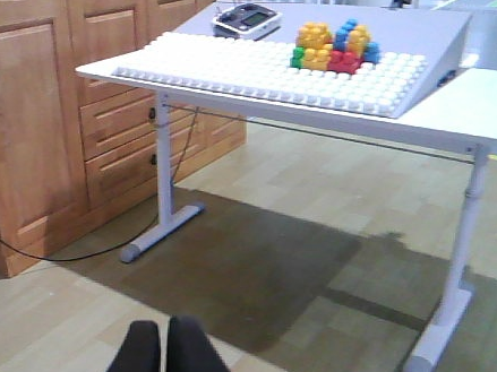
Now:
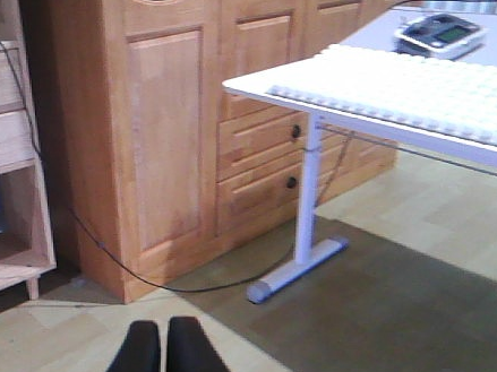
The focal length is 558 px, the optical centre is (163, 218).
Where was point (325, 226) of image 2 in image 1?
[186, 196]
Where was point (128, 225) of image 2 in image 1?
[3, 203]
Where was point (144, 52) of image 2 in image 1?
[0, 43]
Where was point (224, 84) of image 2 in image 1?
[77, 69]
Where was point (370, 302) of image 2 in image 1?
[223, 251]
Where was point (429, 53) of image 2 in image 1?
[238, 35]
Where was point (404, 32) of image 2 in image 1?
[219, 19]
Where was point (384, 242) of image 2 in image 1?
[235, 203]
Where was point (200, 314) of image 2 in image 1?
[79, 278]
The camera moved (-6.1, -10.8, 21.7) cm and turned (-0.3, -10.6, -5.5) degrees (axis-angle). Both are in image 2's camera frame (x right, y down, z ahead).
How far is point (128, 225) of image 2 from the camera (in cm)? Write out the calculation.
Match in image 1: (3, 203)
Lens distortion: small
With the camera's turn undone = (3, 203) rotated by (0.3, 10.6, 5.5) degrees = (112, 191)
Parallax in y = 191 − 225 = -34 px
Pixels from centre = 191 − 218 = -27 px
Depth = (focal length × move down − pixels from centre × move ahead) / parallax = (558 × (-10.8) − (-27) × 21.7) / (-34) = (-6026.4 − (-585.9)) / (-34) = -5440.5 / (-34) = 160.0 cm
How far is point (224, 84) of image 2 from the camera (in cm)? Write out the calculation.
Match in image 1: (77, 69)
Lens distortion: small
With the camera's turn undone = (77, 69) rotated by (0.3, 10.6, 5.5) degrees = (195, 65)
Parallax in x = 195 − 224 = -29 px
Pixels from centre = 195 − 163 = 32 px
Depth = (focal length × move right − pixels from centre × move ahead) / parallax = (558 × (-6.1) − 32 × 21.7) / (-29) = (-3403.8 − 694.4) / (-29) = -4098.2 / (-29) = 141.3 cm
